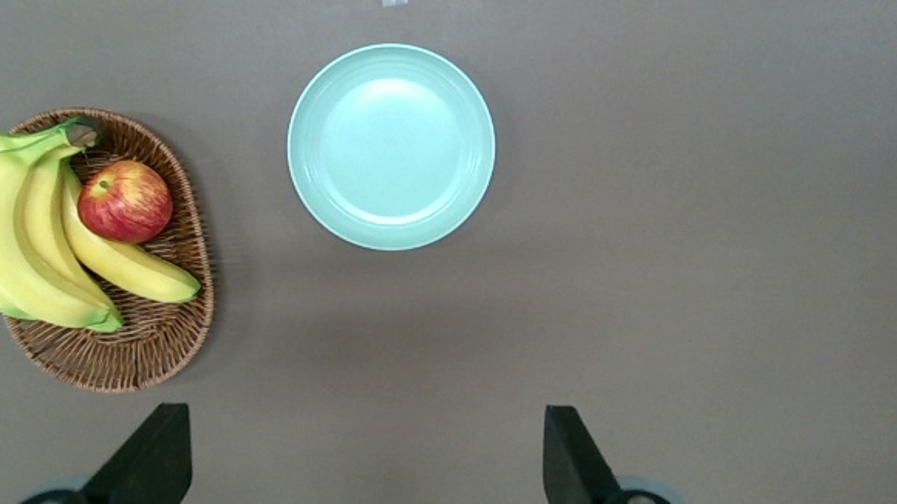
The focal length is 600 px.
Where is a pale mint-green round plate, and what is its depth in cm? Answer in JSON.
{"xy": [390, 130], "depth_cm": 58.9}
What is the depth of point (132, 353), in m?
0.600
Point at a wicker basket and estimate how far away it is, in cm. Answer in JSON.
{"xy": [160, 339], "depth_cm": 59.9}
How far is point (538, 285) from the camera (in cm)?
62.1
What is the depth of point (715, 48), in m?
0.594
